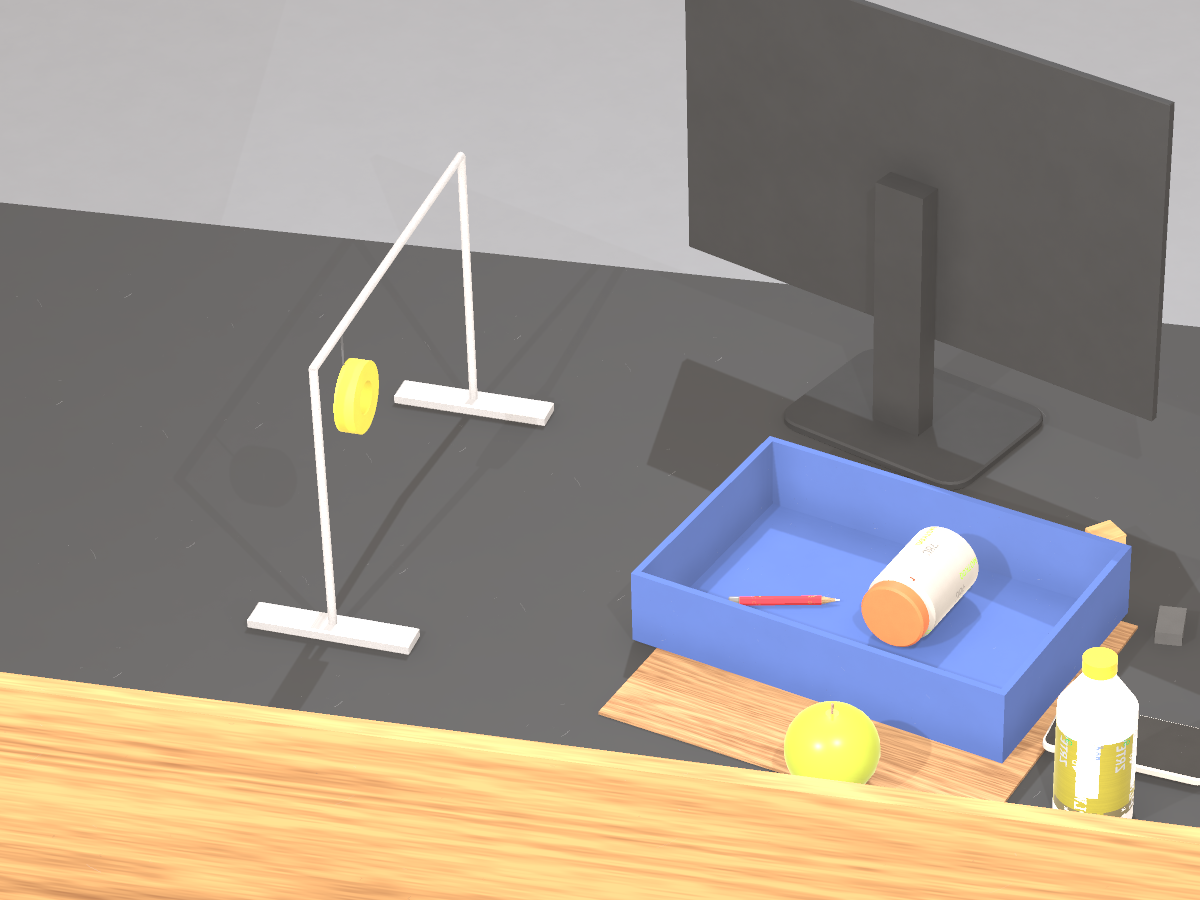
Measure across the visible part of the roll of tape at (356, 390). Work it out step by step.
Physical size ≈ 6.6 cm
Opposite edges: (351, 432), (361, 359)
Apparent size = √((361 − 351)² + (432 − 359)²) = 74 px
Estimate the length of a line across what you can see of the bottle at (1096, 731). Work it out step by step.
Physical size ≈ 6.8 cm
Opposite edges: (1056, 729), (1136, 734)
Apparent size = √((1136 − 1056)² + (734 − 729)²) = 80 px
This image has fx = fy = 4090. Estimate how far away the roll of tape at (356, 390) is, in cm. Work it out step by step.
Distance from the camera = focal length × physical size / apparent size = 4090 × 6.6 / 74 = 364.8 cm
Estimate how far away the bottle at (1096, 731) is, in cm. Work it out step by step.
Distance from the camera = focal length × physical size / apparent size = 4090 × 6.8 / 80 = 347.6 cm
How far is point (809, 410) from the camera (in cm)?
407.7
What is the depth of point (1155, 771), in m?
3.582
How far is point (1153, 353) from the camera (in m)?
3.824
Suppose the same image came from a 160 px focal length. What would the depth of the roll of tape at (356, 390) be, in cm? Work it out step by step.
Distance from the camera = focal length × physical size / apparent size = 160 × 6.6 / 74 = 14.3 cm
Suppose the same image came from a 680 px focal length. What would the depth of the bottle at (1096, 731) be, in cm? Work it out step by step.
Distance from the camera = focal length × physical size / apparent size = 680 × 6.8 / 80 = 57.8 cm
